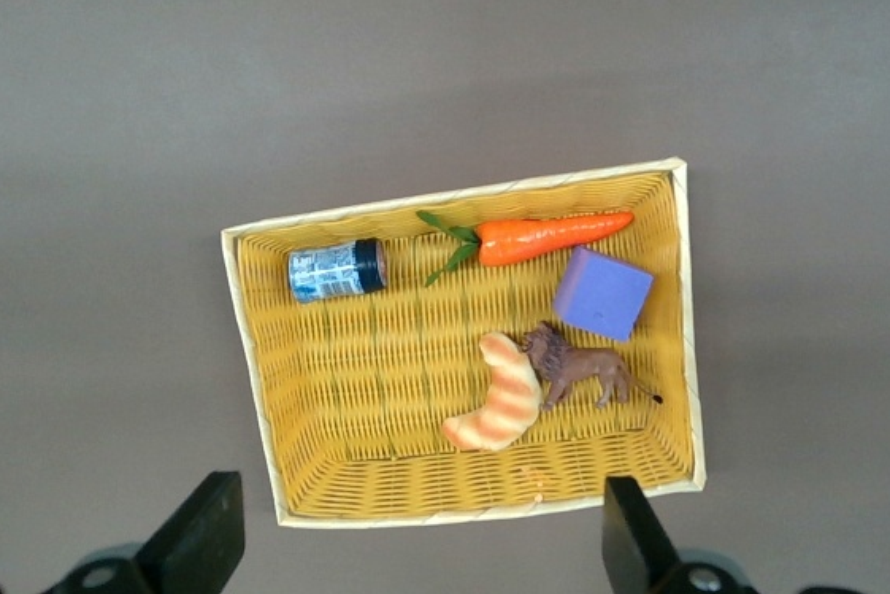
Need the left-right offset of the croissant wrt the fingertips.
a. right by 5.1 cm
b. left by 5.1 cm
Answer: a
How far the fingers are from the yellow basket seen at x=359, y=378?
a. 8.4 cm
b. 44.6 cm
c. 25.5 cm
d. 14.6 cm
Answer: b
Would a 21 cm advance of the TCP along its approach vector fall short of the croissant?
a. No
b. Yes
Answer: b
